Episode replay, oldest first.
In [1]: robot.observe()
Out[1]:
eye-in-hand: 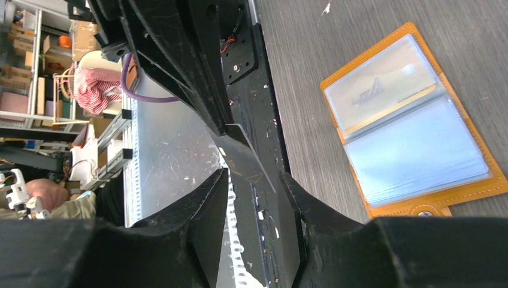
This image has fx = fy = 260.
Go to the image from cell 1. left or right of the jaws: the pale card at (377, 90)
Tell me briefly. The answer is right.
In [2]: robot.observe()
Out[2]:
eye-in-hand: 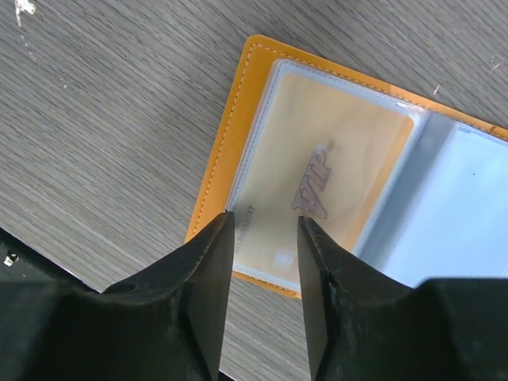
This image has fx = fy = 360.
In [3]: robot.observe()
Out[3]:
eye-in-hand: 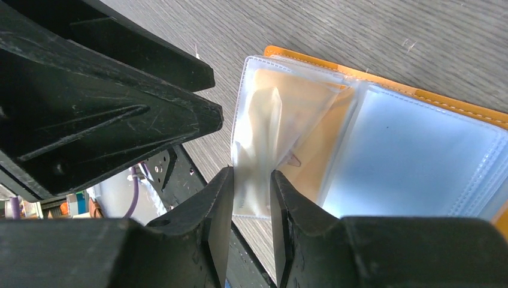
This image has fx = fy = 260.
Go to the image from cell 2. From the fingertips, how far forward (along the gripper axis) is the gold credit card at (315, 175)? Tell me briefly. I'd say 0.5 inches.
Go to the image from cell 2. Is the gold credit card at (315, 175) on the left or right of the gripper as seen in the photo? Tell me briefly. right
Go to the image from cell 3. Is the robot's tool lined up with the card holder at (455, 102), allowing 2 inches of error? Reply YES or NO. NO
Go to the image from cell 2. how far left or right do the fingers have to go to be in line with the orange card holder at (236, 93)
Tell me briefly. It comes to 0.4 inches to the left.
